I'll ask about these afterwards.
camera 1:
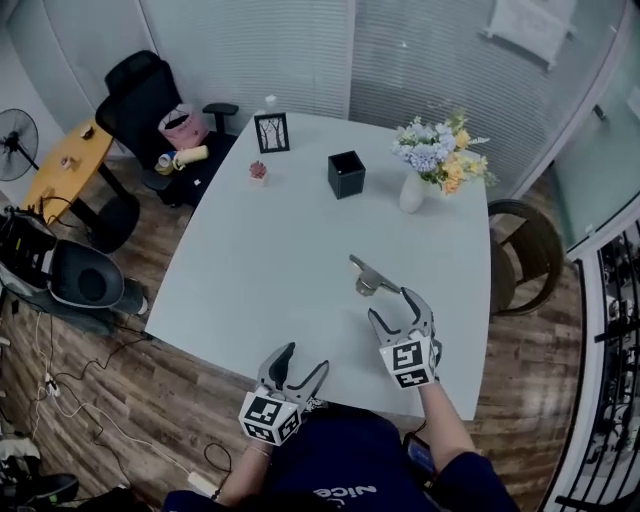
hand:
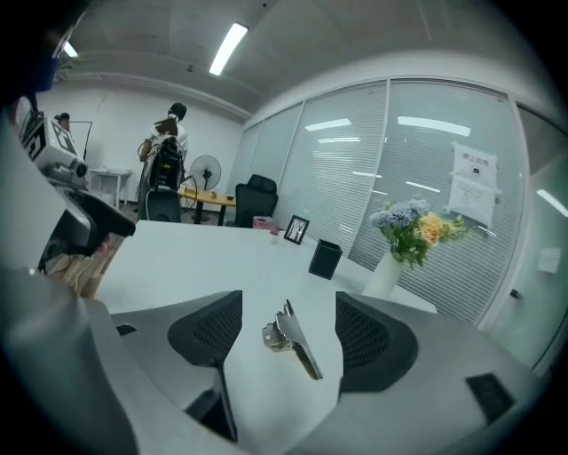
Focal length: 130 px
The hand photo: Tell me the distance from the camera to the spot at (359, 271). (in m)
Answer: 0.614
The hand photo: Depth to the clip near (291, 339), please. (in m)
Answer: 0.175
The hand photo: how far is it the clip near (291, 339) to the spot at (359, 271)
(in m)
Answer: 0.575
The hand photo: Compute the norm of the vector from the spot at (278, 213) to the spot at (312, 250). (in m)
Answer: 0.967
